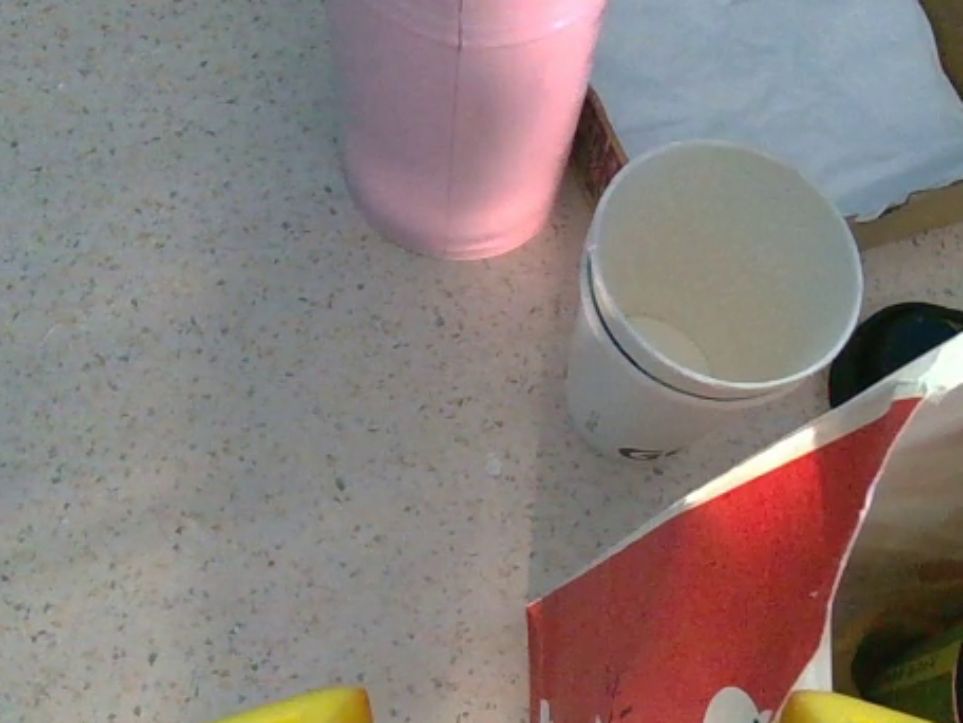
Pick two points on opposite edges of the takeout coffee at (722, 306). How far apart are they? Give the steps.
True span ≈ 8.6 cm
Endpoints: (579, 288), (855, 324)
Span in pixels = sqrt((855 - 579)^2 + (324 - 288)^2) = 278 px
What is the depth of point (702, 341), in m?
0.353
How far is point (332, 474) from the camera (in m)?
0.341
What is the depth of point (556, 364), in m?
0.373
